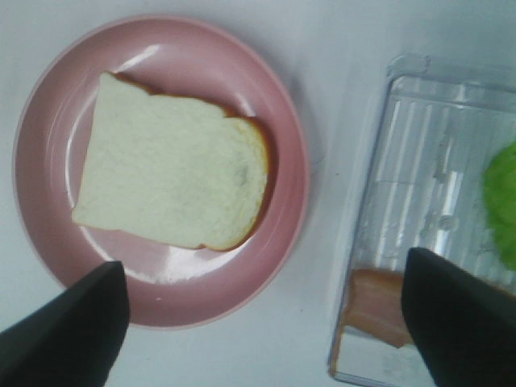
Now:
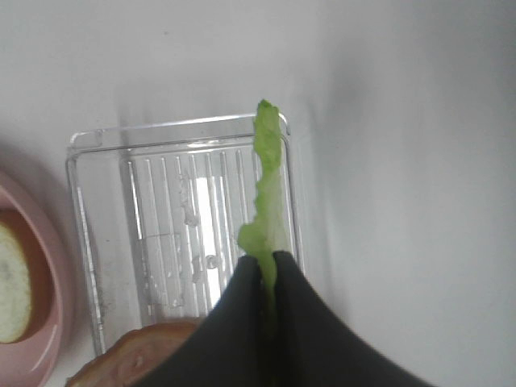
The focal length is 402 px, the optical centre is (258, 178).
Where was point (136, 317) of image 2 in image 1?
[343, 258]
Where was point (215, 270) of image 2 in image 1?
[446, 232]
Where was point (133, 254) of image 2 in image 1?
[362, 194]
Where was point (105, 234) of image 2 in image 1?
[338, 167]
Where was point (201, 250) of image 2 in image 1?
[438, 208]
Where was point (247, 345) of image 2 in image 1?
on the gripper
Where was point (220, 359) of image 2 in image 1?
on the gripper
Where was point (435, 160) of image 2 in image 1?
out of view
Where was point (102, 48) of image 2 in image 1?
out of view
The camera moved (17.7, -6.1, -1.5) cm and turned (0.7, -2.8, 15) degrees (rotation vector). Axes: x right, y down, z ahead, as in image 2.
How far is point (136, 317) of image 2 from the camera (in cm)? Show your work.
In image 1: (343, 258)
Lens distortion: small
Corrected for the turn = (343, 258) rotated by (-0.7, 2.8, -15) degrees = (383, 236)
Parallax in x = 383 − 136 = 247 px
Pixels from centre = 383 − 258 = 125 px
Depth = (focal length × move right − pixels from centre × move ahead) ÷ parallax = (402 × 17.7 − 125 × (-1.5)) ÷ 247 = (7115.4 − (-187.5)) ÷ 247 = 7302.9 ÷ 247 = 29.6 cm
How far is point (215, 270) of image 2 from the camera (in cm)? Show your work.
In image 1: (446, 232)
Lens distortion: small
Corrected for the turn = (446, 232) rotated by (-0.7, 2.8, -15) degrees = (479, 184)
Parallax in x = 479 − 215 = 264 px
Pixels from centre = 479 − 258 = 221 px
Depth = (focal length × move right − pixels from centre × move ahead) ÷ parallax = (402 × 17.7 − 221 × (-1.5)) ÷ 264 = (7115.4 − (-331.5)) ÷ 264 = 7446.9 ÷ 264 = 28.2 cm
